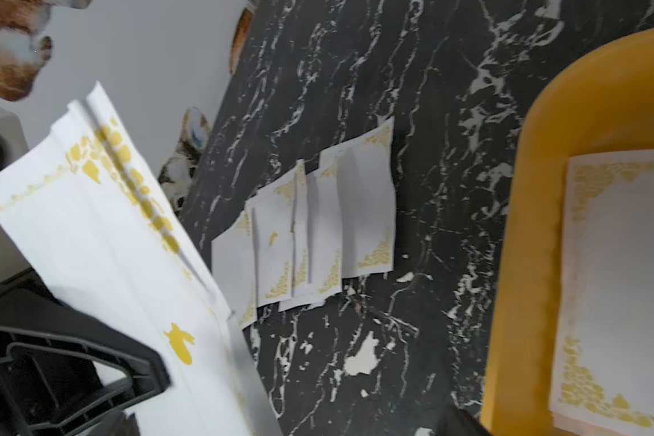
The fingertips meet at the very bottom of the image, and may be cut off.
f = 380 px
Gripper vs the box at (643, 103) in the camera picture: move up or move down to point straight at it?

up

